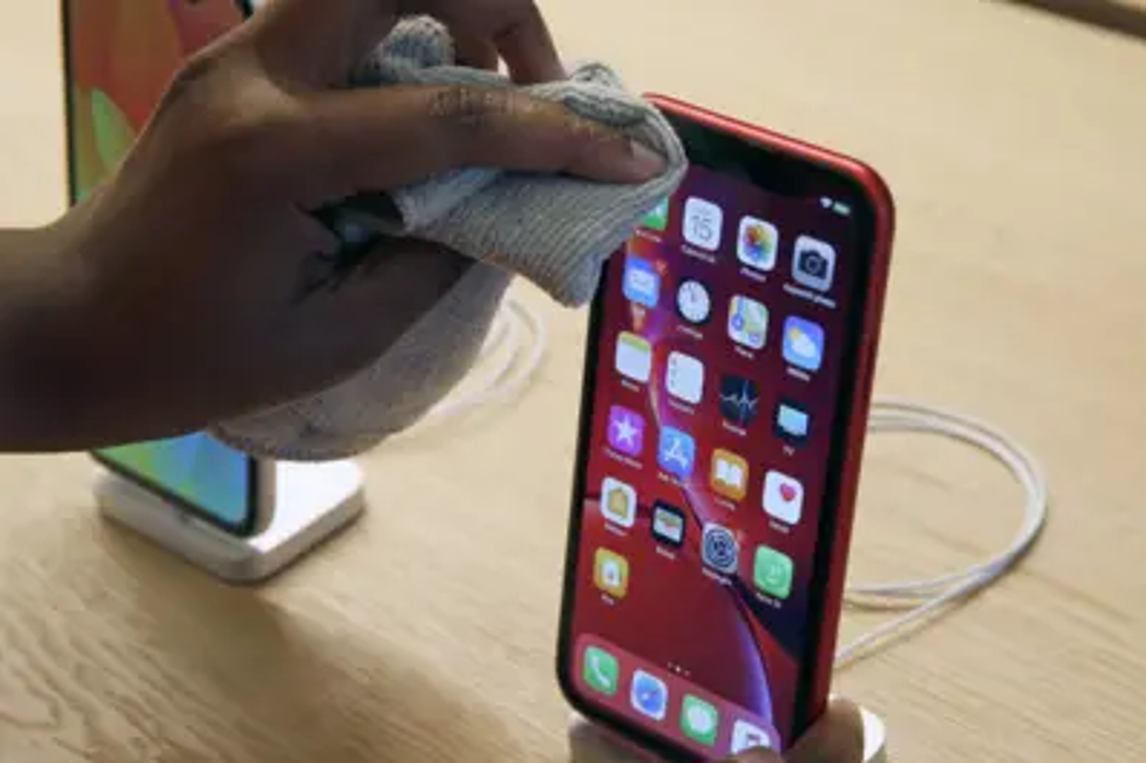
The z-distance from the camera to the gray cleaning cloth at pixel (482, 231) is 0.693 m.
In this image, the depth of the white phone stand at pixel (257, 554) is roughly 0.838 m.
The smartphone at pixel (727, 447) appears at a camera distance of 0.761 m.
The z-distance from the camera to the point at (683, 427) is 0.768 m.
